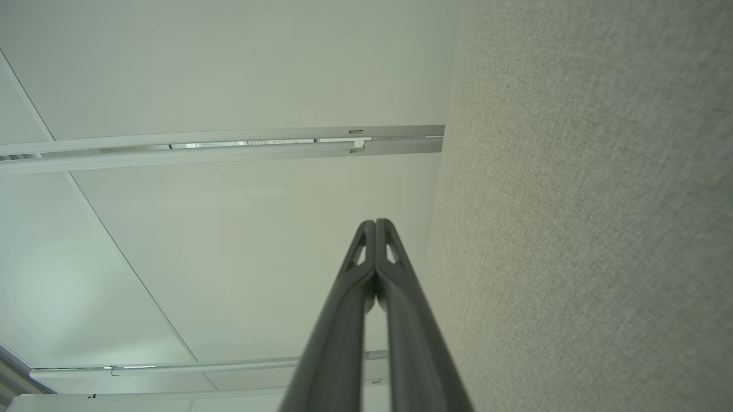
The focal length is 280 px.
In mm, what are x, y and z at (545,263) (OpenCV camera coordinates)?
(116, 39, 182)

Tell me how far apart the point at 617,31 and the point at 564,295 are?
14.1cm

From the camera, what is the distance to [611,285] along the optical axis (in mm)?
134

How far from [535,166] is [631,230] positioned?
0.255ft

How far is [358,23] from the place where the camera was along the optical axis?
55.7 centimetres

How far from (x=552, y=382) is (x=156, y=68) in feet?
2.466

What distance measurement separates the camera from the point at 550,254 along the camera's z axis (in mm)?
176

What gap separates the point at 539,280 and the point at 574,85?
0.122 metres

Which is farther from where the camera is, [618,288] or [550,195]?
[550,195]

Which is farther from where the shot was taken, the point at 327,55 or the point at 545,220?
the point at 327,55

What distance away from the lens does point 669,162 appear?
0.358ft

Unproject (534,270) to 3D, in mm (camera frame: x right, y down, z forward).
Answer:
(116, 45, 192)

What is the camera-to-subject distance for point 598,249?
14.2 centimetres

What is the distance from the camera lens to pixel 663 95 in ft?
0.361

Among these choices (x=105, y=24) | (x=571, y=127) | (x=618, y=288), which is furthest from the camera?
(x=105, y=24)

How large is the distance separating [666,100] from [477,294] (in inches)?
8.41

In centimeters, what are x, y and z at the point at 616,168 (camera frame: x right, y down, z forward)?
(12.0, -1.7, 13.2)

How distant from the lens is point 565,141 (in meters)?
0.164

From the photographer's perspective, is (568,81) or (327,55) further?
(327,55)

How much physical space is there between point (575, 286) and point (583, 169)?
65mm

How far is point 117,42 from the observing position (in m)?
0.518

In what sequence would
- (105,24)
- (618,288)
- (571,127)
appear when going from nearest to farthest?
(618,288), (571,127), (105,24)

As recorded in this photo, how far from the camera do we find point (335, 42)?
56.4 centimetres
